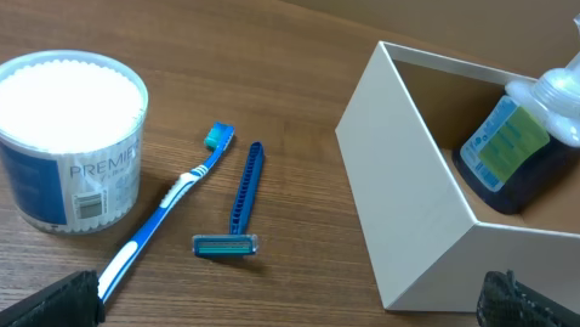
Which direction and how far sideways to align the fingertips with the blue-and-white toothbrush at [222, 131]?
Answer:
5.9 cm to the left
Which direction and how far sideways to align the fingertips with the blue disposable razor at [236, 243]?
Answer:
3.6 cm to the left
Compute the distance along the gripper's forward axis from the finger tips to the blue-and-white toothbrush at [222, 131].
Answer:
23.6 cm
distance from camera to the blue disposable razor at [236, 243]?
Answer:
25.3 cm
